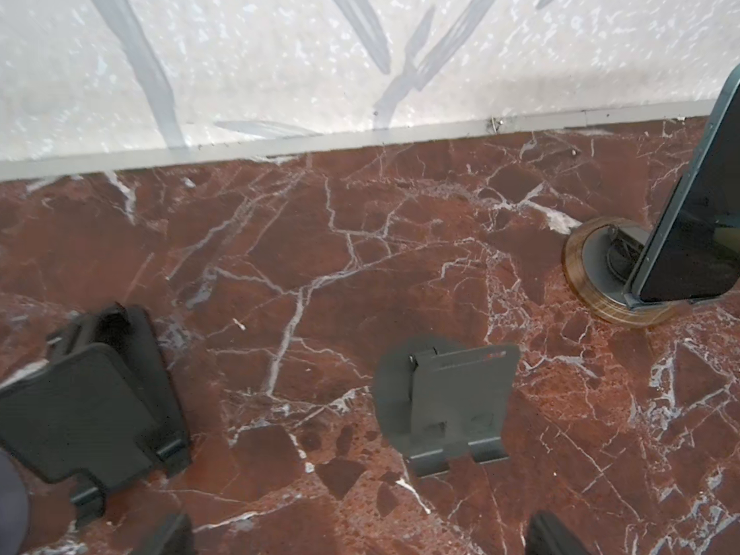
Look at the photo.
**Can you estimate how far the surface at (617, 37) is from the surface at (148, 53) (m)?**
0.415 meters.

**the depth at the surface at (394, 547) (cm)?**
27.3 centimeters.

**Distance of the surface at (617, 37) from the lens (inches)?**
16.5 inches.

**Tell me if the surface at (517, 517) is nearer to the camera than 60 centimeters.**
Yes.

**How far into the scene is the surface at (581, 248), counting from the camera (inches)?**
14.4 inches.

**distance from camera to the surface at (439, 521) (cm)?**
28.0 centimeters.

